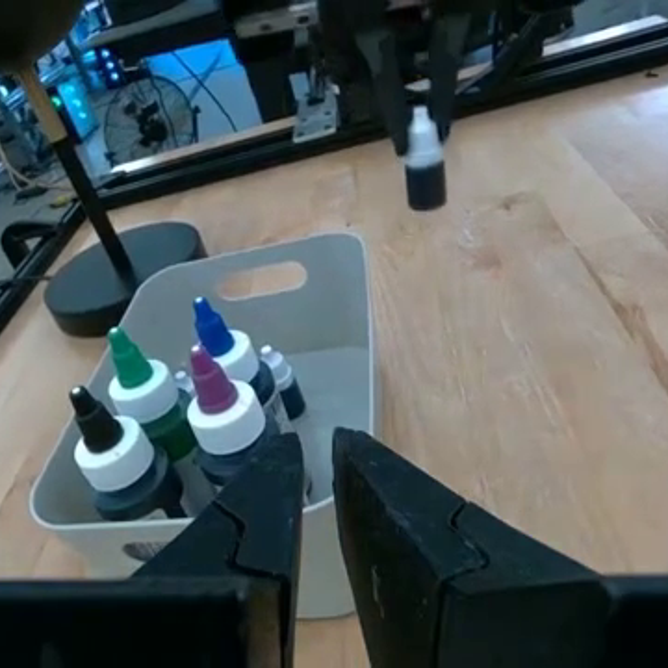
Input: Which direction, left or right, aligns the end effector with the bottle near (422, 164)?
Output: right
Input: Would a 10 centimeters advance of the TCP along its approach vector fall short of the bottle near (422, 164)? Yes or no?
Output: yes
Input: Vertically, in the tool's frame, how far is it from the tool tip's line to the bottle near (422, 164), in centimetres? Round it. Digits only. Count up as positive.
Output: 4
